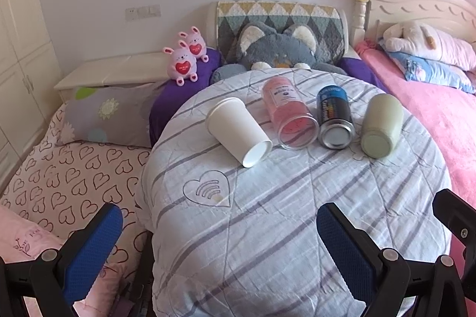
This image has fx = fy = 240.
<question>length the white paper cup located at 230,123 please
Tell me briefly.</question>
<answer>around 10.5 cm</answer>
<question>Edge to edge, how wide is the white paper cup located at 230,123? Tell me briefly.</question>
<answer>Just about 6.0 cm.</answer>
<question>Camera distance of the grey plush cat located at 262,47? Tell me briefly.</question>
<answer>Estimated at 99.7 cm.</answer>
